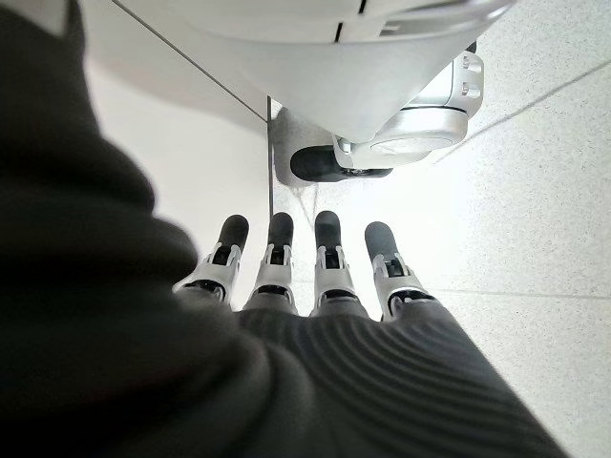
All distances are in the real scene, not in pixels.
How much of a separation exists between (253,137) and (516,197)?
43.4 centimetres

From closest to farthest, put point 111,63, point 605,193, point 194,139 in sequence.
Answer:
point 111,63 → point 194,139 → point 605,193

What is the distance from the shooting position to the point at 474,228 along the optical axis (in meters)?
0.482

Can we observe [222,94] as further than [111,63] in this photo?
Yes

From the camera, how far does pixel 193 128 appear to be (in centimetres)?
27.7

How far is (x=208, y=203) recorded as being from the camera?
309 mm

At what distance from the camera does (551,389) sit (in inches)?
18.22

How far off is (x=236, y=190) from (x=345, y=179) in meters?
0.239

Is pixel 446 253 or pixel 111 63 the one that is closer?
pixel 111 63

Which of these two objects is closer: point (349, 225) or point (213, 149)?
point (213, 149)

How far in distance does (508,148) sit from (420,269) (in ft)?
0.789

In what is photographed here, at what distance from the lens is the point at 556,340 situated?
459mm

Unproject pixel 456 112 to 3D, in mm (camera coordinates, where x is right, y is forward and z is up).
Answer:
(125, 202, 85)

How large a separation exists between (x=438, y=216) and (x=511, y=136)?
164mm

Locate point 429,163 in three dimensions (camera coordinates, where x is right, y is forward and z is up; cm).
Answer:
(25.4, 49.0, 11.7)

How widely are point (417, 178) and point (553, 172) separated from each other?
19.9 centimetres

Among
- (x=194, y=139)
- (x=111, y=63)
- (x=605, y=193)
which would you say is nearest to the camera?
(x=111, y=63)

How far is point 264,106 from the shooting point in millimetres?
457

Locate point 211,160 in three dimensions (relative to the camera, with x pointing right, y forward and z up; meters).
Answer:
(-0.077, 0.312, 0.078)

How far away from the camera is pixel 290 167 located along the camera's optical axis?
530mm

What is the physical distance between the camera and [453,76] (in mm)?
190

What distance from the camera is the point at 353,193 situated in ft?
1.722

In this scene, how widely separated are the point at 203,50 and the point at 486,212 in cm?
48.6
